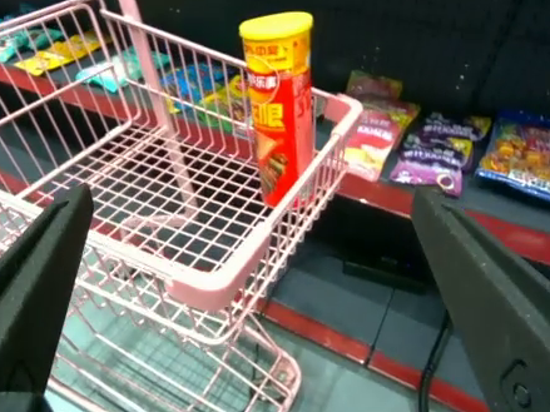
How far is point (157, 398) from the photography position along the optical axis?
2.873 ft

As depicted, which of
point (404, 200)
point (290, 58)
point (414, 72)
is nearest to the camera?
point (290, 58)

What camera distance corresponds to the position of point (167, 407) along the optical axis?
0.87 metres

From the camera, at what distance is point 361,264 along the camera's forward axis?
104.6 cm

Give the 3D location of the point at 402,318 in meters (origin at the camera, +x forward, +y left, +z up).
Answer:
(0.986, -0.297, -0.268)

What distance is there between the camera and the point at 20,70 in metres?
0.98

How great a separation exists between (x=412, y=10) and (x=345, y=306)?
64.2 centimetres

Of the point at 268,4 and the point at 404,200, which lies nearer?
the point at 404,200

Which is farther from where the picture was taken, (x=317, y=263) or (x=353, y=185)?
(x=317, y=263)

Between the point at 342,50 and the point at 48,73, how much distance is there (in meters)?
0.71

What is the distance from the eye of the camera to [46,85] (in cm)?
95.0

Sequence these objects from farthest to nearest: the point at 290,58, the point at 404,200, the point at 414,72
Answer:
the point at 414,72
the point at 404,200
the point at 290,58

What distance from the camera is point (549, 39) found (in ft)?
2.49

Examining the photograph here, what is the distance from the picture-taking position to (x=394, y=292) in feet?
3.38

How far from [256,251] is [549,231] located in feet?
1.78

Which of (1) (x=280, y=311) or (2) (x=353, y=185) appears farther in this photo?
(1) (x=280, y=311)

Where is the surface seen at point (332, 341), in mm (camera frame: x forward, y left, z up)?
(961, -133, -319)

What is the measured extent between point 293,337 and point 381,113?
1.872 feet

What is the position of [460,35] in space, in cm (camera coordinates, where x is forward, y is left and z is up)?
(80.4, -33.8, 31.3)

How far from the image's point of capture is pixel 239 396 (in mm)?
906

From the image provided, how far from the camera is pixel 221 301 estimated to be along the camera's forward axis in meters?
0.28

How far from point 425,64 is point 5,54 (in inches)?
41.44

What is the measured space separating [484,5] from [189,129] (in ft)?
1.87
